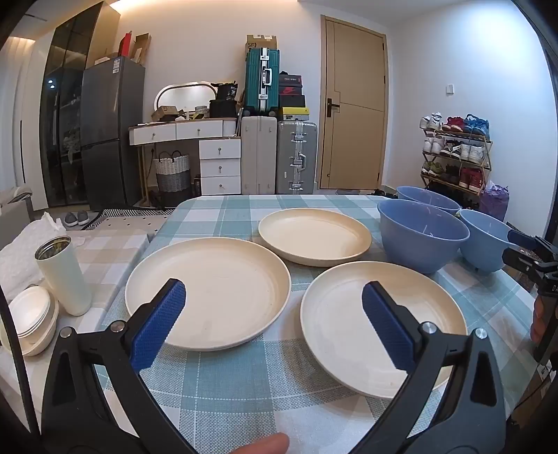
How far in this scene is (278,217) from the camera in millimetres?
460

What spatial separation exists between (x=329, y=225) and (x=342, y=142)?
2.39 metres

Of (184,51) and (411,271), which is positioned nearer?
(411,271)

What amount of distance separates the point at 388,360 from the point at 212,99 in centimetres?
232.3

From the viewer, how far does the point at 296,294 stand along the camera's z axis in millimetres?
272

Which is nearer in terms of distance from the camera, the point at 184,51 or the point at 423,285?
the point at 423,285

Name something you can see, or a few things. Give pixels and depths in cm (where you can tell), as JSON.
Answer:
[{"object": "table", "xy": [223, 391], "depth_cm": 13.9}, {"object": "cylindrical white tumbler", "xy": [65, 276]}]

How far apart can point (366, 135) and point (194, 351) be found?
9.648 feet

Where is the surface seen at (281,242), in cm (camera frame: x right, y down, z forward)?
(1.5, 4.3, 39.8)

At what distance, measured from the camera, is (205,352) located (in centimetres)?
17.8

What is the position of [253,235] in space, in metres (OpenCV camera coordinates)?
(-0.040, 0.033, 0.426)

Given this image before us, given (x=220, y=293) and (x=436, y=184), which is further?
(x=436, y=184)

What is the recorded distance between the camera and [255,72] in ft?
5.50

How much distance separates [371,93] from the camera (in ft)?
7.46

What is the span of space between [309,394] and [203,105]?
2319 mm

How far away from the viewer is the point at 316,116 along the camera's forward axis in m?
2.32

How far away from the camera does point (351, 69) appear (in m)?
2.12

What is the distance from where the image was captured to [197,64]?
1744mm
